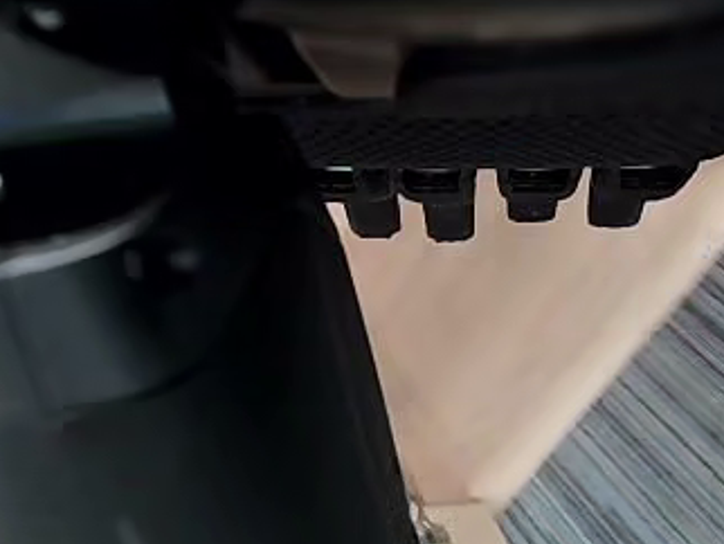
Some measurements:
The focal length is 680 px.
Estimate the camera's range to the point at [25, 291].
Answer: 51 millimeters or so.
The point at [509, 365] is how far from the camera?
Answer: The point at [509, 365] sits about 627 millimeters away.
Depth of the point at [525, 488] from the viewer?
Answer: It's about 651 millimeters away.
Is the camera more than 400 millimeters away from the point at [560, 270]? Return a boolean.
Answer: True
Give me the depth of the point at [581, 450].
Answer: 613 millimeters, roughly.
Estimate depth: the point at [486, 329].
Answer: It's 652 millimeters away.
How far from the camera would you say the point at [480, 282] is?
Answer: The point at [480, 282] sits about 669 millimeters away.
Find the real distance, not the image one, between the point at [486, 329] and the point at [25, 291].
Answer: approx 619 millimeters
